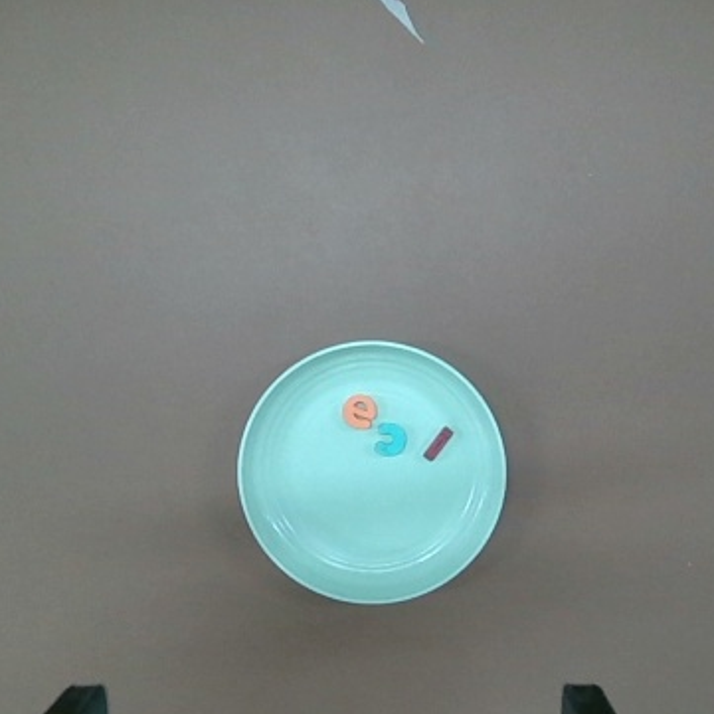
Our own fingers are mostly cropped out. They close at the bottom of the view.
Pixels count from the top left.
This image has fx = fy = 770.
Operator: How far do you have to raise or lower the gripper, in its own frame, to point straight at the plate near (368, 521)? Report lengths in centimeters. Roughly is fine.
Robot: 6 cm down
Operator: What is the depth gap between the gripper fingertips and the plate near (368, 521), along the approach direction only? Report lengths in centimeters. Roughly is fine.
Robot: 42 cm
